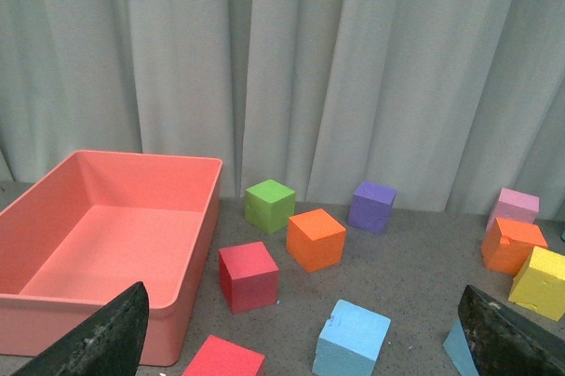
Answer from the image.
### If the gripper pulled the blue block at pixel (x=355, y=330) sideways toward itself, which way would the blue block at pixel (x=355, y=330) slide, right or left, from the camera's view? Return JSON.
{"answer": "left"}

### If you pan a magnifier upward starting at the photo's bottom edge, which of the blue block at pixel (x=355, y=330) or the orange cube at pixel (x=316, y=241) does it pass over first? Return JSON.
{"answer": "the blue block"}

